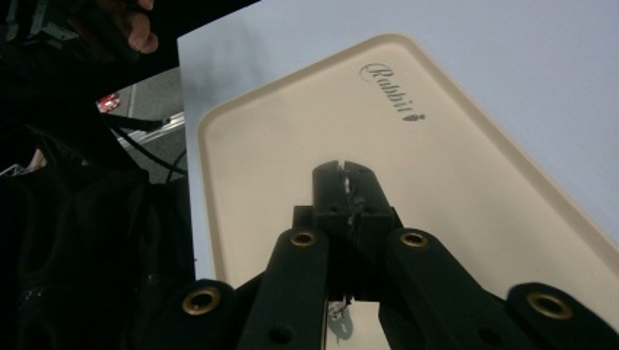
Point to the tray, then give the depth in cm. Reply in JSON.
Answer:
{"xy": [453, 181], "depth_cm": 26.0}

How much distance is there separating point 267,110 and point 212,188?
111mm

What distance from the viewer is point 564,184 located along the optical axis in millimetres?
237

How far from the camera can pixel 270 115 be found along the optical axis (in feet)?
1.18

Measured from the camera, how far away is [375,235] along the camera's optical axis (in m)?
0.08

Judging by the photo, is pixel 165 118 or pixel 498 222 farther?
pixel 165 118

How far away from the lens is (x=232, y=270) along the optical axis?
0.27m

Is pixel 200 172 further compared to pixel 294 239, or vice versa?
pixel 200 172

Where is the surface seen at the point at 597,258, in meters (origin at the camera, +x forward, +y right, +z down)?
(0.204, 0.187, 0.055)

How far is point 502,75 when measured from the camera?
30.7 cm

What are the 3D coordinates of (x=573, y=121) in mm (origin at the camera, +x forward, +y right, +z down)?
(262, 220, -44)

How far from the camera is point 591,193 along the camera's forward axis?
229 millimetres

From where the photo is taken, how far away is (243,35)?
47.1 centimetres

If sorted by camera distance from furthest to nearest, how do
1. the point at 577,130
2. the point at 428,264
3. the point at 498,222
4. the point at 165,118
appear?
the point at 165,118 → the point at 577,130 → the point at 498,222 → the point at 428,264

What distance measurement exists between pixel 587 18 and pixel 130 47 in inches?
18.86

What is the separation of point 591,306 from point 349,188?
0.664 ft

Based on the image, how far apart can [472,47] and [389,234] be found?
1.101 ft

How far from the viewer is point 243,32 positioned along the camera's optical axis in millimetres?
476
